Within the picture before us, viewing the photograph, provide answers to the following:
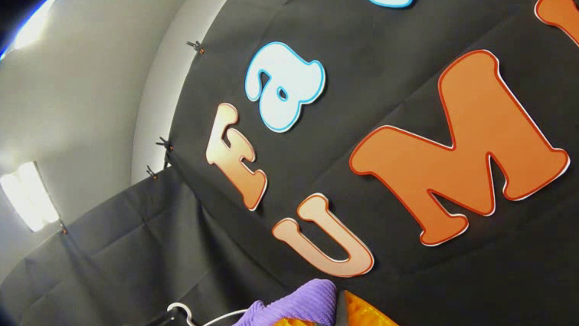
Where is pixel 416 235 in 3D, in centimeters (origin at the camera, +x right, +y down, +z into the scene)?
(29.3, 18.8, 49.1)

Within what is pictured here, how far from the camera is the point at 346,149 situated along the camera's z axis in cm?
54.5

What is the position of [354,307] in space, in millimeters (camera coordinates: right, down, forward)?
(32, 86, 105)

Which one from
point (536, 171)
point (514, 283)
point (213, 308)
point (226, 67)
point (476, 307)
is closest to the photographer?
point (536, 171)

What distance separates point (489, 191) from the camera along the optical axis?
35.8 cm

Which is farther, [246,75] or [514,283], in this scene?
[246,75]

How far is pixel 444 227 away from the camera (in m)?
0.439

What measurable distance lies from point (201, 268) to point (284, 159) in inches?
28.88

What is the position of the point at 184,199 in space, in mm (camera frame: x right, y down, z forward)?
(-531, 193, 1134)

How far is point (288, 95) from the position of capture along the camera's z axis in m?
0.621

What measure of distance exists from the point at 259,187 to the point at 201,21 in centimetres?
91.2

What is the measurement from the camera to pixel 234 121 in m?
0.777

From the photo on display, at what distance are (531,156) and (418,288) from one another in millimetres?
506

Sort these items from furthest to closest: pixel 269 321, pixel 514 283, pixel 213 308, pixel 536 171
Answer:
pixel 213 308 > pixel 514 283 > pixel 536 171 > pixel 269 321

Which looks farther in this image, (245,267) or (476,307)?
(245,267)

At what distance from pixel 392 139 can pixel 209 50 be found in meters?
0.761

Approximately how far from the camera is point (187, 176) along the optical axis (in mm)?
1103

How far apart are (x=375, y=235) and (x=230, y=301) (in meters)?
0.778

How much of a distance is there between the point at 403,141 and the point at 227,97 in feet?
1.906

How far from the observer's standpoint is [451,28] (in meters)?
0.319

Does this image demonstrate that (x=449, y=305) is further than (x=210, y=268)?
No

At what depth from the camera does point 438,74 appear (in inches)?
14.64

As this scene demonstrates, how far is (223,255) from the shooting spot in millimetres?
1037
